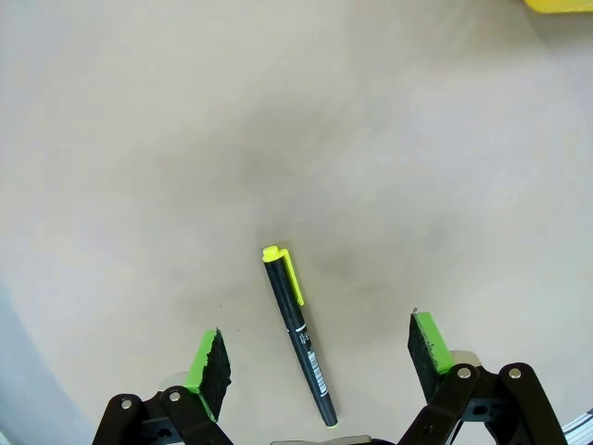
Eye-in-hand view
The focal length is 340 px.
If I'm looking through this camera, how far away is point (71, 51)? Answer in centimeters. Maybe 16.0 centimeters.
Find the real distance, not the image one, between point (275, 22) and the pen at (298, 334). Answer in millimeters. Around 167 millimeters, point to point.
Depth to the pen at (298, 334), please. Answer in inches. Estimated at 7.1 inches.
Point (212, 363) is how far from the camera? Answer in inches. 4.7 inches from the camera.
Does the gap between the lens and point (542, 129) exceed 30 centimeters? No
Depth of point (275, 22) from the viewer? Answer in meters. 0.149 meters, roughly.
